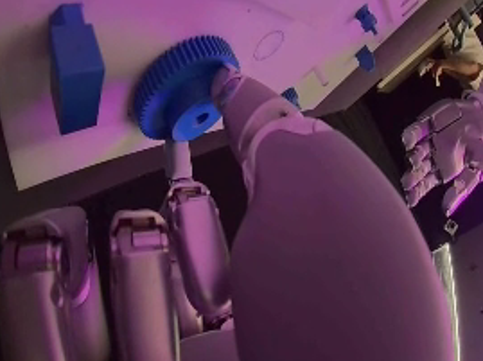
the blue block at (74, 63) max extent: 3.2 cm.
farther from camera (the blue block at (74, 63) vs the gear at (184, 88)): The gear.
